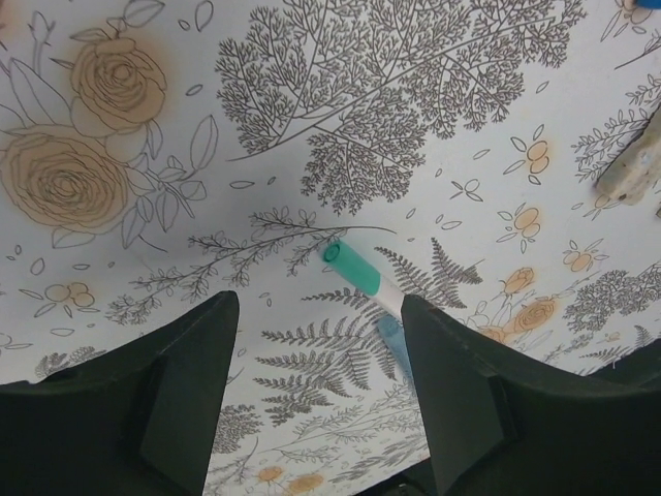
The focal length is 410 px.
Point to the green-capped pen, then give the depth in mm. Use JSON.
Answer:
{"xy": [360, 275], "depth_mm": 185}

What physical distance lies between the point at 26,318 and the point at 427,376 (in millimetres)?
163

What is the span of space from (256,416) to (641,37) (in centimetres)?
26.4

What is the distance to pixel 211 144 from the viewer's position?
0.142 meters

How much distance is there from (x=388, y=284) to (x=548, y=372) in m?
0.125

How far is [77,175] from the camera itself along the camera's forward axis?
0.453 ft

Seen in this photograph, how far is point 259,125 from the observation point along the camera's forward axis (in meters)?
0.142

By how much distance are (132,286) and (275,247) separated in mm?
62

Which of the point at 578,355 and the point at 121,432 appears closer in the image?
the point at 121,432

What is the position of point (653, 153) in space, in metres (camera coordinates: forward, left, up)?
(0.176, -0.146, 0.043)

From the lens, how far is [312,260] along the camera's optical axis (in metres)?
0.184

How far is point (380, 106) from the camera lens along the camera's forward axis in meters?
0.148

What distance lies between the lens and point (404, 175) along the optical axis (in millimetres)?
168

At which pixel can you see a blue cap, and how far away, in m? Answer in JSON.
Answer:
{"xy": [392, 348], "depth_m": 0.236}

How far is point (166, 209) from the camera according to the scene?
153 millimetres

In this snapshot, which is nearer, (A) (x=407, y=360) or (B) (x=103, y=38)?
(B) (x=103, y=38)

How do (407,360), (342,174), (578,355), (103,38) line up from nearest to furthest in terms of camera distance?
(103,38) < (342,174) < (407,360) < (578,355)

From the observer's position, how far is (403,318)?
5.79 inches

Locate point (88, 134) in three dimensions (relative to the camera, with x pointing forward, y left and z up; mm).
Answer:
(131, 77, 38)
